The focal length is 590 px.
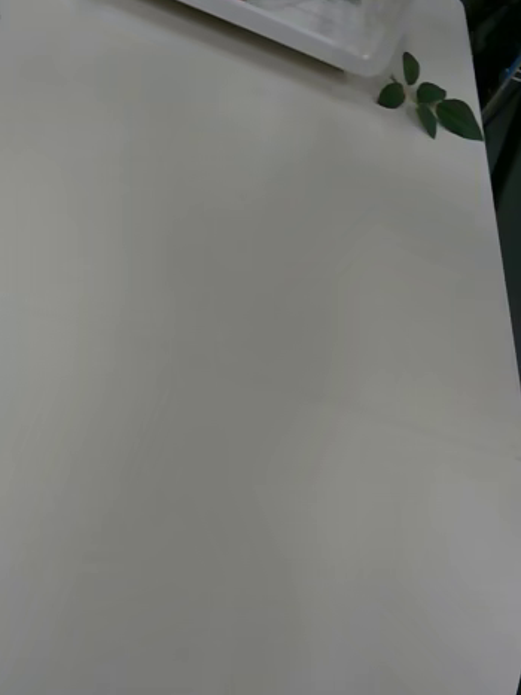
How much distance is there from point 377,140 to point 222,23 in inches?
9.04

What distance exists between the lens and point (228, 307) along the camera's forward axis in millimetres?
468

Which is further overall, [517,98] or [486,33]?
[517,98]

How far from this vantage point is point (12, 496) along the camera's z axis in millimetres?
335

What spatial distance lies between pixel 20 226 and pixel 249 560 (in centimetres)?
29.7

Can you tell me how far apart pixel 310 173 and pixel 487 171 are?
25.5cm

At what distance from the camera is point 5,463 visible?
0.344 meters

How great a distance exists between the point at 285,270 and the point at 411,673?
1.062ft

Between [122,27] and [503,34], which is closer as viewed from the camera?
[122,27]

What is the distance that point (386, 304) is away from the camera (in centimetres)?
53.2

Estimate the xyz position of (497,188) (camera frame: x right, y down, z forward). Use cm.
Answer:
(54.7, -36.6, 137.1)

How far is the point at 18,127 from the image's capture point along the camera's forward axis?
502 millimetres

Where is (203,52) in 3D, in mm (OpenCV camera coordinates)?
(-62, -320, 655)

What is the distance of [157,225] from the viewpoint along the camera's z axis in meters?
0.491

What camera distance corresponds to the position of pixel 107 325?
421 millimetres

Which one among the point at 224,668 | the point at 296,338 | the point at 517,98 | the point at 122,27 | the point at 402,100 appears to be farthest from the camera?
the point at 517,98

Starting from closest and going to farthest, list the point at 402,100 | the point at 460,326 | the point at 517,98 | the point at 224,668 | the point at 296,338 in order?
the point at 224,668, the point at 296,338, the point at 460,326, the point at 402,100, the point at 517,98

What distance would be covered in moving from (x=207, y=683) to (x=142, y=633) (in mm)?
46

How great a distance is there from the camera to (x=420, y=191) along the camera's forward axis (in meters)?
0.652

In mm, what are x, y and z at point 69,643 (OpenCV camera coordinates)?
(-103, 160, 302)

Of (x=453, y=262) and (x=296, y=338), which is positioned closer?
(x=296, y=338)

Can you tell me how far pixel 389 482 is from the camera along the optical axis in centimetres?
42.6

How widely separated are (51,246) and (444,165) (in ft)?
1.548
